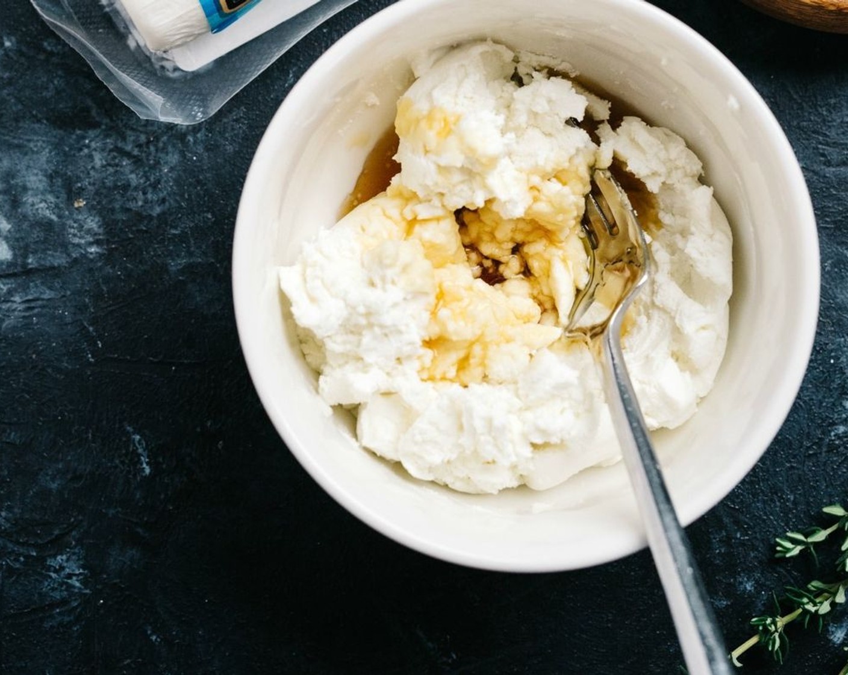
As far as I can tell, pixel (117, 223) is 16.2 inches from the camera.
The z-distance from the camera to pixel (58, 143) is 16.2 inches.
The distance between the camera and the green herb stem at (756, 637) comes out to 16.2 inches.
The camera is separated from the crumbled goat cheese by 15.3 inches.
Pixel (519, 248) is at a depth of 15.3 inches.
